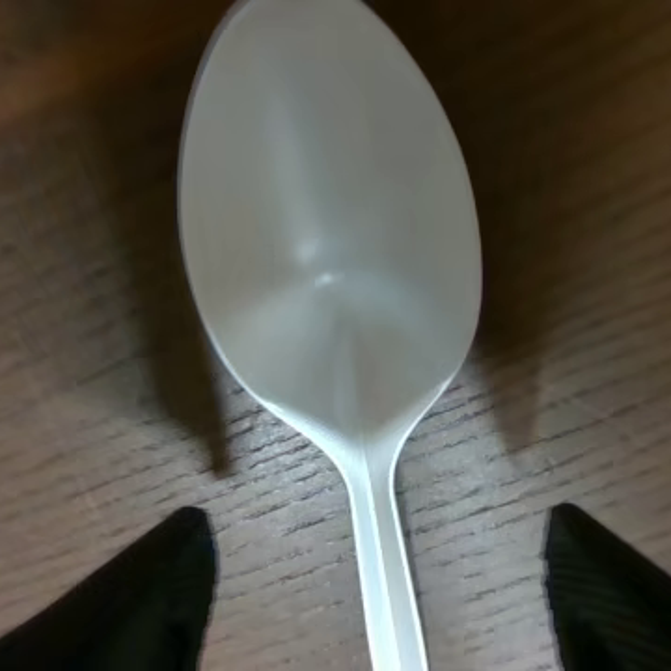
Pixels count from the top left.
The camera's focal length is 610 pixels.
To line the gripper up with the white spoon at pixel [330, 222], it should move 0 cm left and 5 cm up.
